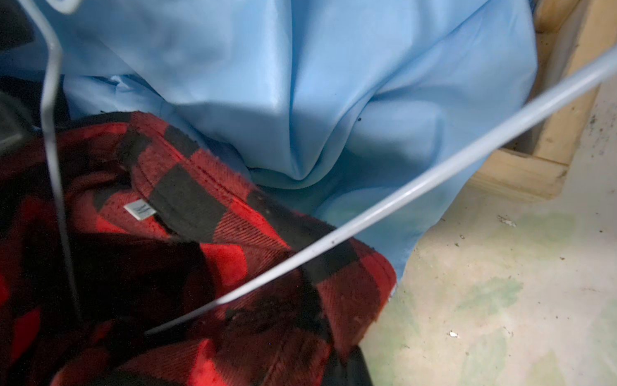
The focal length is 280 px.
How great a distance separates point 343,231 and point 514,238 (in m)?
0.144

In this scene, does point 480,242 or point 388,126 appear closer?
point 388,126

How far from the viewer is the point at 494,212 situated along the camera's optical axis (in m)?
0.170

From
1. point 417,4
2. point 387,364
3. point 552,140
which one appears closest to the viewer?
point 552,140

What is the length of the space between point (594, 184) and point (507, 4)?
0.111 m

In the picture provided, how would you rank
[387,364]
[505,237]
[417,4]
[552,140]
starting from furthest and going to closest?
[387,364]
[505,237]
[417,4]
[552,140]

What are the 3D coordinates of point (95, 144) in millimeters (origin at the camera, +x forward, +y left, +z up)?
(134, 92, 20)

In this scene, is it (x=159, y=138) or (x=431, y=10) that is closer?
(x=159, y=138)

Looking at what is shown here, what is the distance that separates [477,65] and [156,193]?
166mm

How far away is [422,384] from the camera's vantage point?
0.605 feet

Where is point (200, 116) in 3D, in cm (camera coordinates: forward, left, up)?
(17.9, 6.4, 4.3)

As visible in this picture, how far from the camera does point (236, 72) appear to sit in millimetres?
162

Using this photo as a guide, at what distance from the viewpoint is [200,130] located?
18.6cm

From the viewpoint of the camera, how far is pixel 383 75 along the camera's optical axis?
148 mm

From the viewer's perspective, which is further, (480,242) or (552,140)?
(480,242)

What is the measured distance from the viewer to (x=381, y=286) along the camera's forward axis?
9.7 cm

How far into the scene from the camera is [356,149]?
16.0cm

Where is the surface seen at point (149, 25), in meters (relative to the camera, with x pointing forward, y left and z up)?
(0.158, 0.083, 0.082)

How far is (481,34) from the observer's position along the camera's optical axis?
14.7cm

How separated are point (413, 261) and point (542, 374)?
3.88 inches

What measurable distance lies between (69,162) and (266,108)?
3.64 inches

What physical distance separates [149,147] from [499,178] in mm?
158

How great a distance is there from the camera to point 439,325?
0.181 meters
